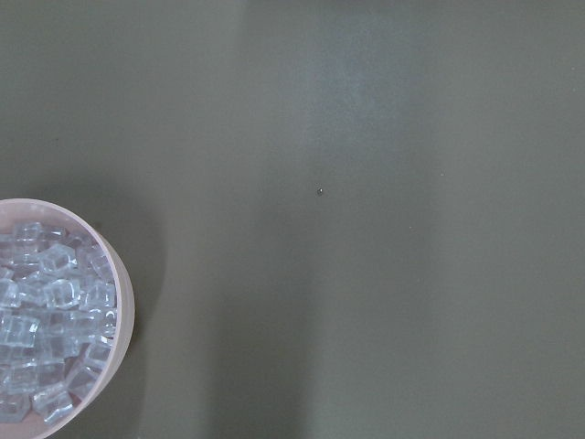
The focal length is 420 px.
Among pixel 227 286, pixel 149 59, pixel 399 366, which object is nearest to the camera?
pixel 399 366

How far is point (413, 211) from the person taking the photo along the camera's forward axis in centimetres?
42.5

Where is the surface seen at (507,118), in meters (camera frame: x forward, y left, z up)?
(0.436, -0.221, 0.103)

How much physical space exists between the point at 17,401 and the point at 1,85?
357 mm

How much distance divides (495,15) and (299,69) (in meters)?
0.223

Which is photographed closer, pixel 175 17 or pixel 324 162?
pixel 324 162

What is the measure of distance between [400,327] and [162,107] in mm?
344

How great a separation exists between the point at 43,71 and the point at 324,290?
0.411 m

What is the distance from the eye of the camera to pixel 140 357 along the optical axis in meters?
0.418

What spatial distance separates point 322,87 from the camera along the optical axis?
1.510 ft

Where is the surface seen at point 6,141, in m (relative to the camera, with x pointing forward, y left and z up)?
(0.479, 0.326, 0.087)

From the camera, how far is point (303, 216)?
43.3 cm

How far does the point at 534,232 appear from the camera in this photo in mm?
411

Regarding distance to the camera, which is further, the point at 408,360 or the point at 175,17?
the point at 175,17

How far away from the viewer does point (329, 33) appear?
47.3 centimetres

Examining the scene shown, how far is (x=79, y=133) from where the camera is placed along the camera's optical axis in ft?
1.553

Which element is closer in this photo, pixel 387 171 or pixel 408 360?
pixel 408 360

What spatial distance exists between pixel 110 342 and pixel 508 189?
0.400 m

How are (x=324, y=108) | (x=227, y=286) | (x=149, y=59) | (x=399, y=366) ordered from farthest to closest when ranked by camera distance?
(x=149, y=59) > (x=324, y=108) > (x=227, y=286) > (x=399, y=366)

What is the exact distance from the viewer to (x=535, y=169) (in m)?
0.423

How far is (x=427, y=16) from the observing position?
46.7 cm

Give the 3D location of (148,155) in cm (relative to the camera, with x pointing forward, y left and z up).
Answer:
(46.1, 15.8, 6.8)

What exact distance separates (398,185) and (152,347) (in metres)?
0.296
